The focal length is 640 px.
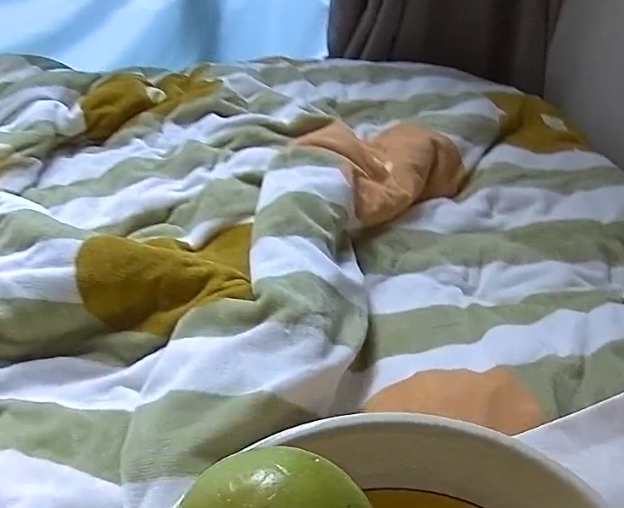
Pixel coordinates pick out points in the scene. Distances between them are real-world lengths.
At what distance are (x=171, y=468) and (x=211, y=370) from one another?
0.081 metres

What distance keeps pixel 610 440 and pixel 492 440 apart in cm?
10.4

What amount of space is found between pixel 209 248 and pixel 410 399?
0.948 ft

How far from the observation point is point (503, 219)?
2.487 ft

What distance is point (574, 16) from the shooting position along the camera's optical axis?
3.640 ft

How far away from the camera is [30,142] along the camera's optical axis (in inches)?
32.09

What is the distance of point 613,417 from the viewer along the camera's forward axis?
0.301m

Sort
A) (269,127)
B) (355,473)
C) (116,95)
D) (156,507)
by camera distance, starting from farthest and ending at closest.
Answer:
(116,95) > (269,127) > (156,507) > (355,473)

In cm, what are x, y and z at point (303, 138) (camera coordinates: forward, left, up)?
(78.5, 0.9, 14.4)

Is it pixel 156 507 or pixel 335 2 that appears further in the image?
pixel 335 2

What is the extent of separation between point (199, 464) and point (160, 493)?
1.30 inches

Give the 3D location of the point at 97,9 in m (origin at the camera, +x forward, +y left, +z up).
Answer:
(1.175, 0.414, 0.515)

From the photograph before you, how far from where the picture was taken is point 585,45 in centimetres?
109.6

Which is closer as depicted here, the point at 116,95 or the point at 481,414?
the point at 481,414

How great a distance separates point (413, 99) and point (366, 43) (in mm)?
307

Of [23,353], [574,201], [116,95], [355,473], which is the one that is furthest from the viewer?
[116,95]

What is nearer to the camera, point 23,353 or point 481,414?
point 481,414

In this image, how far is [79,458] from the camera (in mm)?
436

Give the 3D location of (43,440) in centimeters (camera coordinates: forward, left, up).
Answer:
(44.9, 21.0, -13.8)

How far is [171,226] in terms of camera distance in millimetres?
700

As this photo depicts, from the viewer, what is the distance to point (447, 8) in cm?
122.5

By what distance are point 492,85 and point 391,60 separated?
9.07 inches

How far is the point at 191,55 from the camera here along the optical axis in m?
1.295
